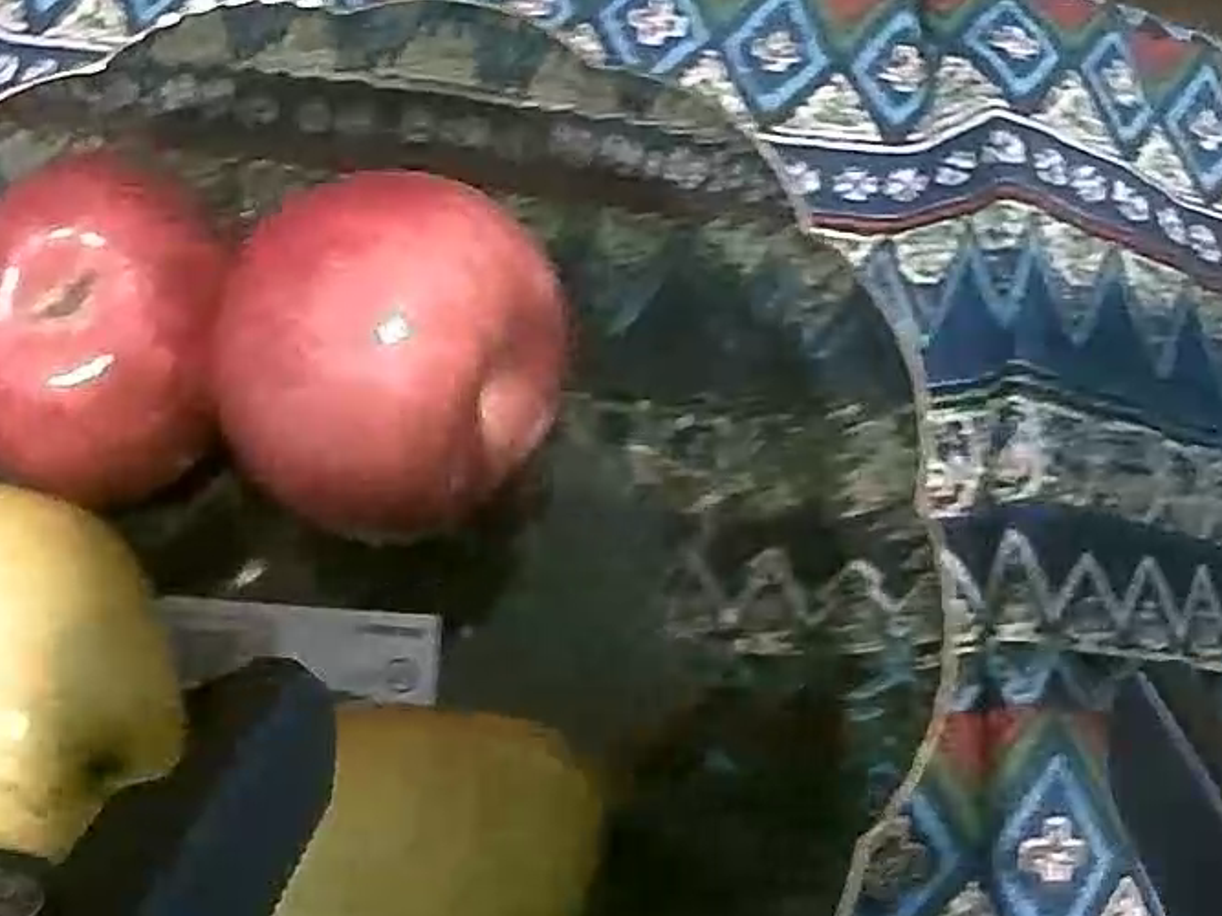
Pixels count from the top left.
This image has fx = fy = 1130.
Does the small red apple located at (x=391, y=330) measure wider than 5 in across?
no

camera to the small red apple located at (x=391, y=330) distance pls
[inches] Digits only.
7.5

At what distance from the camera does the yellow pear located at (x=4, y=662) appear (inches)? Digits only.
6.2

